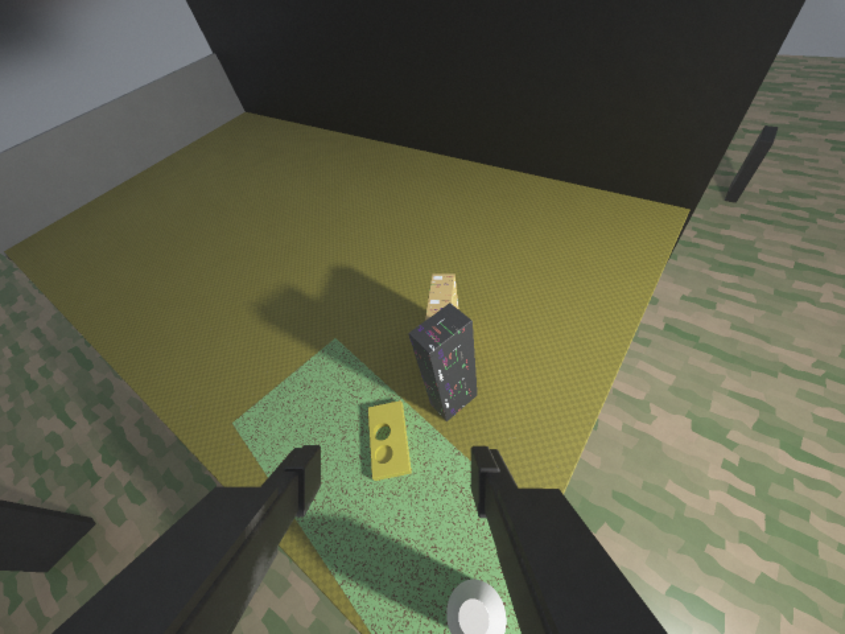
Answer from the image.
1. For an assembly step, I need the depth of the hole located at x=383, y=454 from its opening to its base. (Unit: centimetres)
about 1.0 cm
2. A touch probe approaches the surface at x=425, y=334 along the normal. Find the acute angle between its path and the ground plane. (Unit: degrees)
about 90°
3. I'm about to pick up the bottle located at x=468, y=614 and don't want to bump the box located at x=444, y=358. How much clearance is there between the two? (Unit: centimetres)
about 24.8 cm
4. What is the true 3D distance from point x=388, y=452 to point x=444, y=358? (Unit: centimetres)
about 24.5 cm
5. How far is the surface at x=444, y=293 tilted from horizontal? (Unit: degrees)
about 1°
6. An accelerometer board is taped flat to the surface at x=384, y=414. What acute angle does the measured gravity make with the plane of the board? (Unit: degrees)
about 90°
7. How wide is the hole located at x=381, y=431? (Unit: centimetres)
about 3.3 cm
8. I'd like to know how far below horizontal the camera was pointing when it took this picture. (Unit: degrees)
about 51°
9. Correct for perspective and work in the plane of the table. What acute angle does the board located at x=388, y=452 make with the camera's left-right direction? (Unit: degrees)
about 81°
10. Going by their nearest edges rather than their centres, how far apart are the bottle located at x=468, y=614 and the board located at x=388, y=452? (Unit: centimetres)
about 18.1 cm
